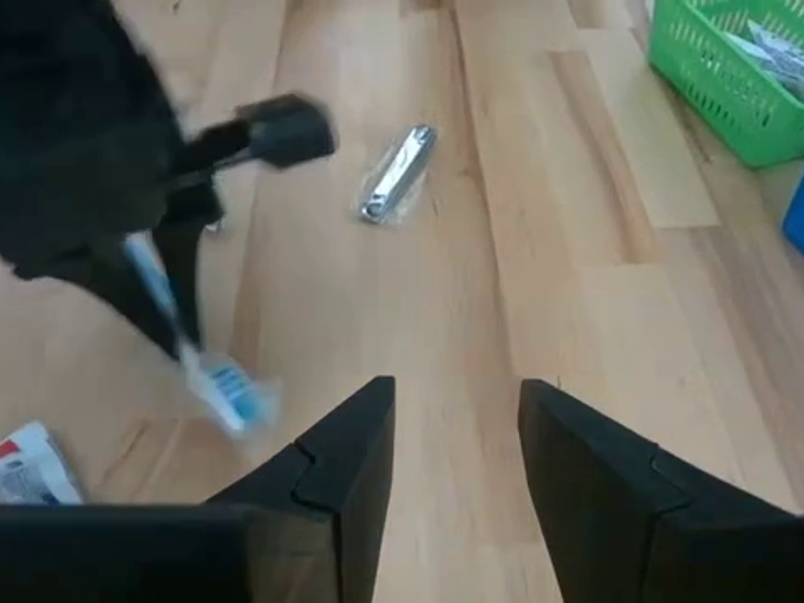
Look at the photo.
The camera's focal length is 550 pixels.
Which side of the brush at (195, 362), left or right as the camera sees it, would you poke so that it slides closer to the small shiny silver tube at (397, 171)?
(1) left
(2) right
1
The brush at (195, 362) would end up on which side, right or left, if the picture were turned through 180°?
(1) left
(2) right
2
If you crop this photo from the bottom edge upward, is the small shiny silver tube at (397, 171) the last of the two to be cut away, compared with the brush at (195, 362)?
(1) no
(2) yes
2
